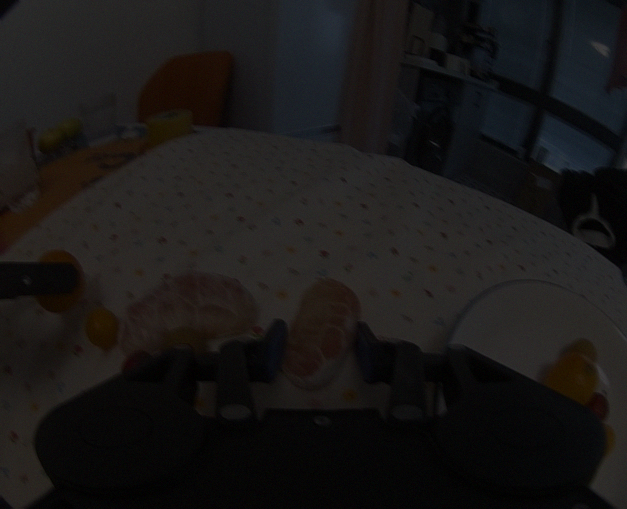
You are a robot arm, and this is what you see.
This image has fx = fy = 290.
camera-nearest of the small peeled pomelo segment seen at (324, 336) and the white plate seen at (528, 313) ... The small peeled pomelo segment
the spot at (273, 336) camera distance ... 11.3 centimeters
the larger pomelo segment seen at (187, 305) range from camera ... 15.8 centimeters
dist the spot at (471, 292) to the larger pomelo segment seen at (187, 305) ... 20.2 centimeters
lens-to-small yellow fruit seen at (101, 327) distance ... 13.3 centimeters
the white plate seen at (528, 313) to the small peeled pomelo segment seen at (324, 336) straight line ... 14.2 centimeters
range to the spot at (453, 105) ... 155.5 centimeters
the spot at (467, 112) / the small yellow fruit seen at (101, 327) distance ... 229.4 centimeters
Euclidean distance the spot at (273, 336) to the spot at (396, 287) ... 11.8 centimeters
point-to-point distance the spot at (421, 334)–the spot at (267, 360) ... 11.5 centimeters
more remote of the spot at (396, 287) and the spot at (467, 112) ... The spot at (467, 112)
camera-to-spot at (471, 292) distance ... 20.8 centimeters
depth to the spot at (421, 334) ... 17.5 centimeters
